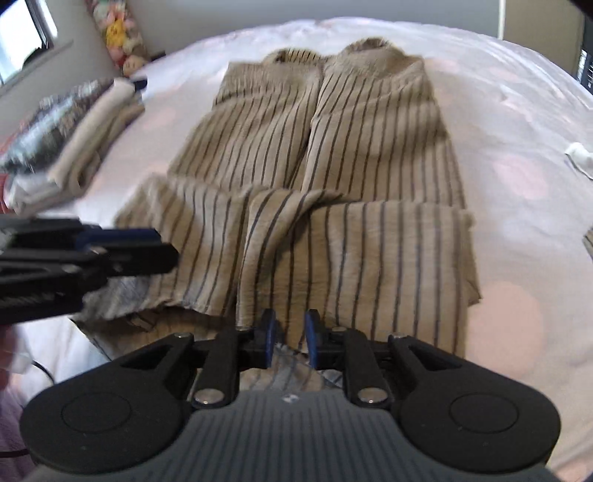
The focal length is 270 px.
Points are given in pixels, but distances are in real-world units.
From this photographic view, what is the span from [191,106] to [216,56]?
1.157ft

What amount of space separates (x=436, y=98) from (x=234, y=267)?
1.184 ft

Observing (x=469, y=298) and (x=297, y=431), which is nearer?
(x=297, y=431)

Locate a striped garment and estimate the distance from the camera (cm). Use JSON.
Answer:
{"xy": [282, 208], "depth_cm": 15.3}

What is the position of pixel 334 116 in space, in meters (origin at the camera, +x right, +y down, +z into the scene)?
(0.045, -0.139, 0.262)

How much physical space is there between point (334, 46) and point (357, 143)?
1.430 feet

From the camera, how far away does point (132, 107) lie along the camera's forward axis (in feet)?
1.479

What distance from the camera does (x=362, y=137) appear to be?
0.244 m

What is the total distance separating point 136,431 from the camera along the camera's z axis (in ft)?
0.131

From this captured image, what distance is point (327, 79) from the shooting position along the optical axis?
315 mm

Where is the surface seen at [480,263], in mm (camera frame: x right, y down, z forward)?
(146, 11, 178)

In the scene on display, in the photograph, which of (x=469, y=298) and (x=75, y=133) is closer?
(x=469, y=298)

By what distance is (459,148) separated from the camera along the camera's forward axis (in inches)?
9.80

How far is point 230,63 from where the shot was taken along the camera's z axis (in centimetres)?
39.2

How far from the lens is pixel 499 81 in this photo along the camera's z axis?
0.333m

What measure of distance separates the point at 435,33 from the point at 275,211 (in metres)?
0.829

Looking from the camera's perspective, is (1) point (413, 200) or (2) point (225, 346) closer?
(2) point (225, 346)

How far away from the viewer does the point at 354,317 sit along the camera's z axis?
0.140m
